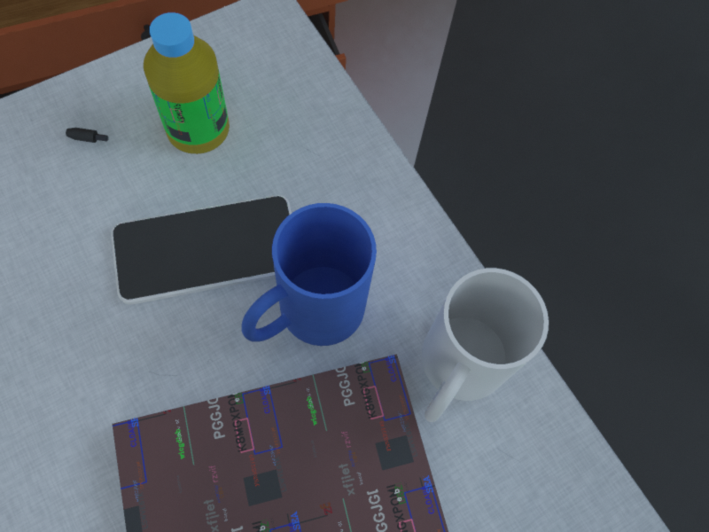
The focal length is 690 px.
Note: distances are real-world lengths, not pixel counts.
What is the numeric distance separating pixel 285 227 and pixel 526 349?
189mm

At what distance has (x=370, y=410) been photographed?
0.52 m

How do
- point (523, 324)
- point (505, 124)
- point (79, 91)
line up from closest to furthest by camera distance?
point (523, 324), point (79, 91), point (505, 124)

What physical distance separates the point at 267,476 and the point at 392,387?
4.41 inches

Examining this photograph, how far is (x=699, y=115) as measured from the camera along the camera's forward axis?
0.64 metres

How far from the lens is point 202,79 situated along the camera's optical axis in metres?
0.53

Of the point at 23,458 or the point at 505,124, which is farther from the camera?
the point at 505,124

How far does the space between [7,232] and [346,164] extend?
0.29 m

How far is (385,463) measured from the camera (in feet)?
1.65

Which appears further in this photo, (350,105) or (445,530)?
(350,105)

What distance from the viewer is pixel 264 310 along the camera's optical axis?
1.524 feet

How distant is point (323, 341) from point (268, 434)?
83 mm

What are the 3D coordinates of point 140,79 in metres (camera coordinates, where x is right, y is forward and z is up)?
(-0.197, 0.639, 0.172)

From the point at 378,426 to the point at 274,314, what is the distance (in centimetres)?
12.5

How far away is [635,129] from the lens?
0.72 meters

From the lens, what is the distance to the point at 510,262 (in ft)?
3.72

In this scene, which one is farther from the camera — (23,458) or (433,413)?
(23,458)

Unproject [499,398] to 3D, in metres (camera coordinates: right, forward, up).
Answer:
(0.114, 0.545, -0.104)

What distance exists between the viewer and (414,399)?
54.1 cm

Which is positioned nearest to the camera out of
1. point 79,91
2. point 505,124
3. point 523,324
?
point 523,324

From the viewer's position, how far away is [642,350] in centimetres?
90.8

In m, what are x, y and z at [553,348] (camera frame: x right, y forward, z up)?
(0.327, 1.140, -0.135)

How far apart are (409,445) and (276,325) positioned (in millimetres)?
133
